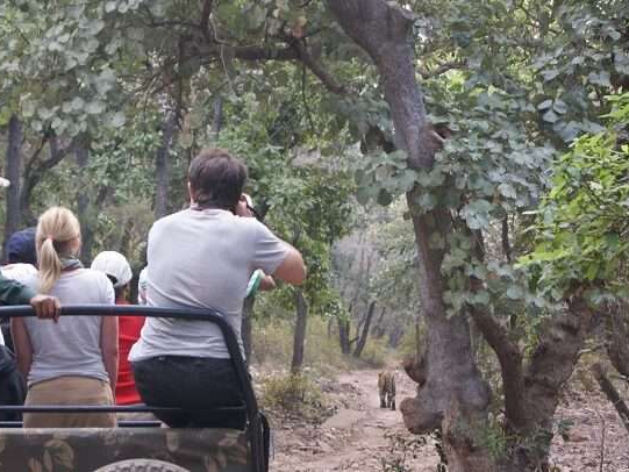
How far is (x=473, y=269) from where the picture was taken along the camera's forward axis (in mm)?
6646

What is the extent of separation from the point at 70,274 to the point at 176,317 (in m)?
1.25

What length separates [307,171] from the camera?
17395 mm

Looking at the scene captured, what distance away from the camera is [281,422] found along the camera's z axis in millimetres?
19992

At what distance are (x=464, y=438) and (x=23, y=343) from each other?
3.99 m

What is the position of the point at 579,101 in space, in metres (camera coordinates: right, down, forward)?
(1.59, -0.80, 7.02)

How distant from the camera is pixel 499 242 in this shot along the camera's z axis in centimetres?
1234

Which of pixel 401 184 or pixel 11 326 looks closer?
pixel 11 326

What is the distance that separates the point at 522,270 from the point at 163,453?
3389 millimetres

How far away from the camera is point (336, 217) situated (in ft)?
59.8

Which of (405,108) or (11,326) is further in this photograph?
(405,108)

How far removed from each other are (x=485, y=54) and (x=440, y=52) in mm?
1191

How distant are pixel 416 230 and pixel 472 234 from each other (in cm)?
57

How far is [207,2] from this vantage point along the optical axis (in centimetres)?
728

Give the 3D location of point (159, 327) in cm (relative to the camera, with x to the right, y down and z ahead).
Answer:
(-50, 29, 374)

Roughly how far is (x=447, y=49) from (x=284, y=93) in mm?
1315

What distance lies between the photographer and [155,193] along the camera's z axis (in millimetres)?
16956

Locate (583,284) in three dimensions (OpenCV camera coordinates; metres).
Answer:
(1.38, 0.25, 6.01)

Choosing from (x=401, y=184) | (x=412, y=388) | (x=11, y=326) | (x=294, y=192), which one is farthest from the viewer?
(x=412, y=388)

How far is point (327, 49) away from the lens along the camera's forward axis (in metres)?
8.00

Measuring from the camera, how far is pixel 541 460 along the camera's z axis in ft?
28.6

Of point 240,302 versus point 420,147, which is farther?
point 420,147

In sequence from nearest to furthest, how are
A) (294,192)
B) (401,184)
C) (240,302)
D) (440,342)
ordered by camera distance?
(240,302)
(401,184)
(440,342)
(294,192)
